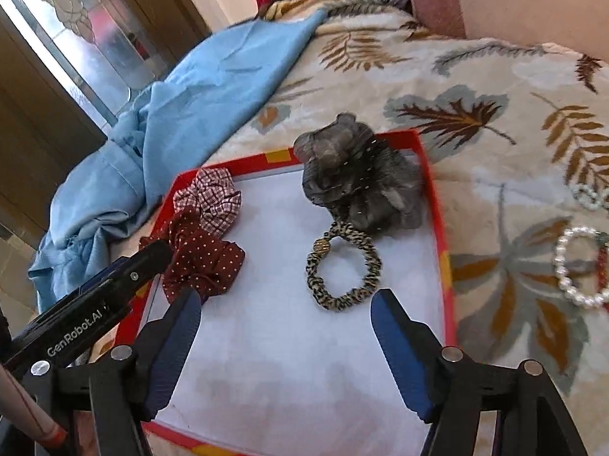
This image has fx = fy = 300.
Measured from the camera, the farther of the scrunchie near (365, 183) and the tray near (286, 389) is the scrunchie.
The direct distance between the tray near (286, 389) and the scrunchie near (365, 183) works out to 15.7 cm.
